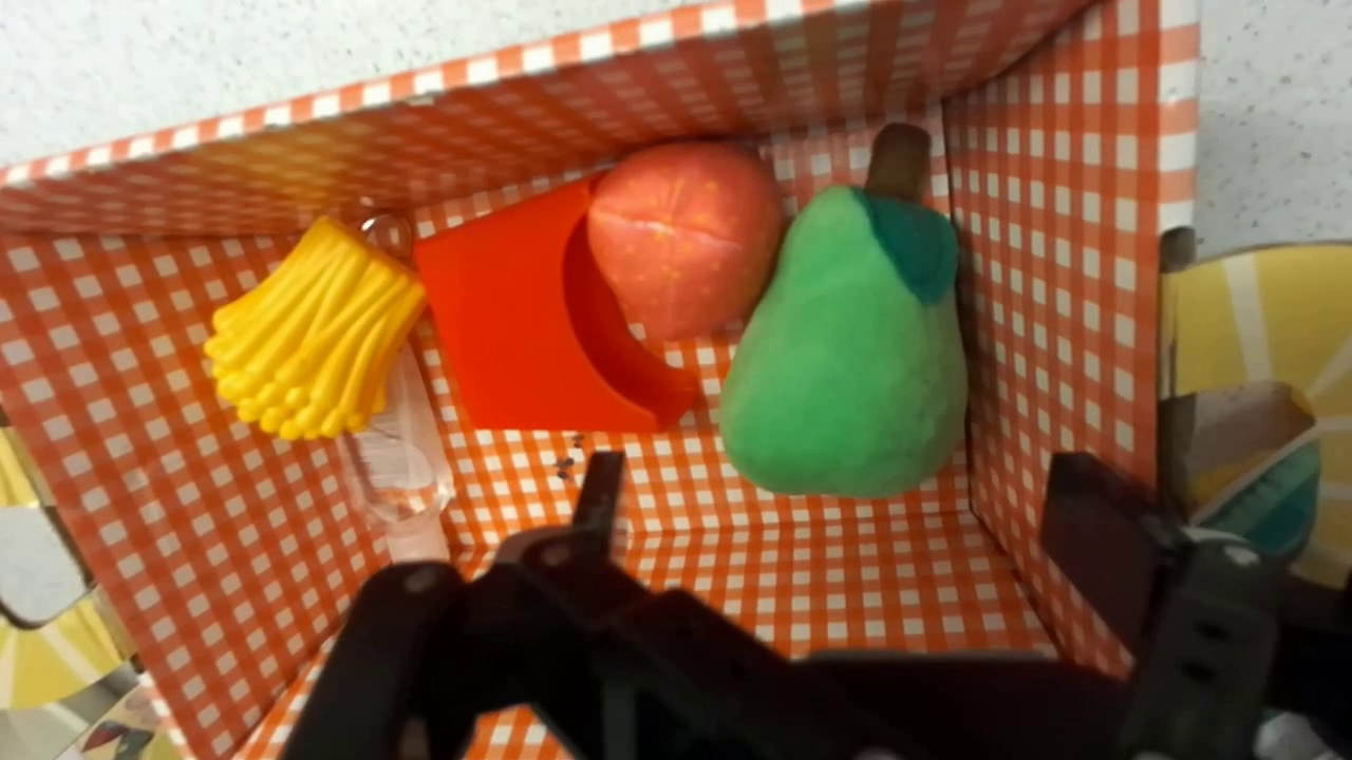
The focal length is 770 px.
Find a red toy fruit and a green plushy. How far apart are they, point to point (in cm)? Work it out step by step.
Red toy fruit: pixel (684, 238), depth ~ 18.6 cm
Green plushy: pixel (844, 368), depth ~ 18.1 cm
Offset across the image ~ 4.9 cm
Depth offset = 18.6 - 18.1 = 0.5 cm
Total distance = sqrt(offset across the image**2 + depth offset**2) = sqrt(4.9**2 + 0.5**2) = 4.9 cm
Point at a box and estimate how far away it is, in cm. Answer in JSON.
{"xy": [1055, 200], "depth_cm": 15.9}
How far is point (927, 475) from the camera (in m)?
0.194
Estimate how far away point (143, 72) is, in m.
0.255
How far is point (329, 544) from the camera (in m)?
0.271
